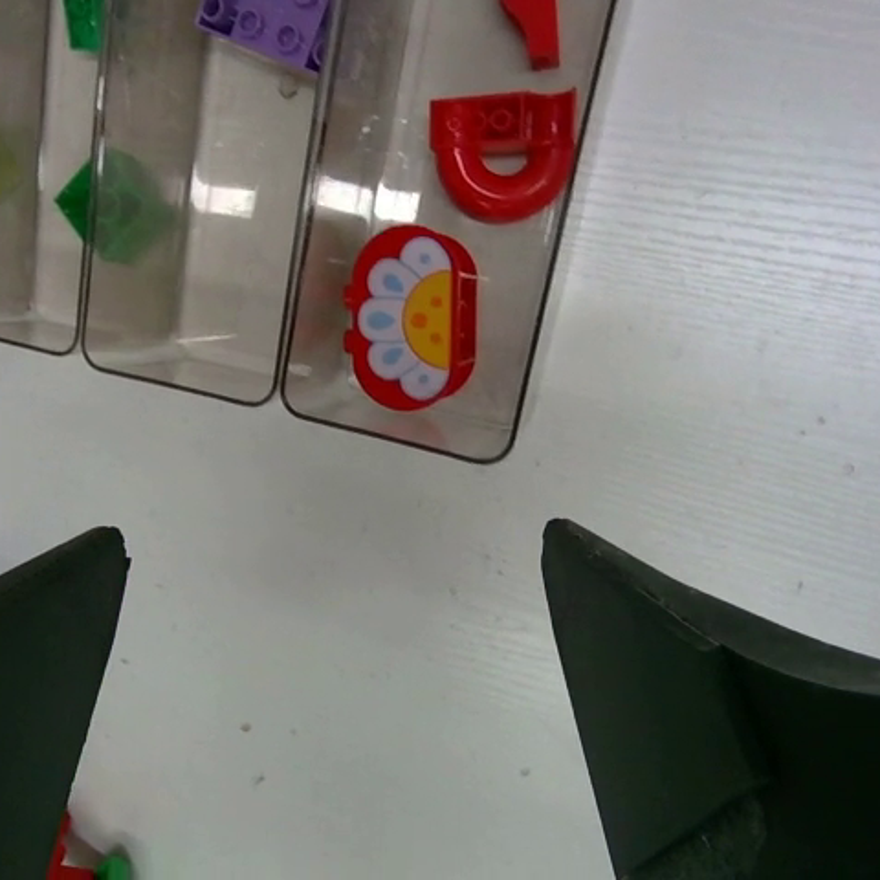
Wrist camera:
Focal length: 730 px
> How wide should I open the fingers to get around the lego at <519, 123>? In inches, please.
1.8 inches
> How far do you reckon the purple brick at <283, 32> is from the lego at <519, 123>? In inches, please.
3.6 inches
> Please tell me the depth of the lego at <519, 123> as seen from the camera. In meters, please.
0.240 meters
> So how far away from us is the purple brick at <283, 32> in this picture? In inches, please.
10.0 inches
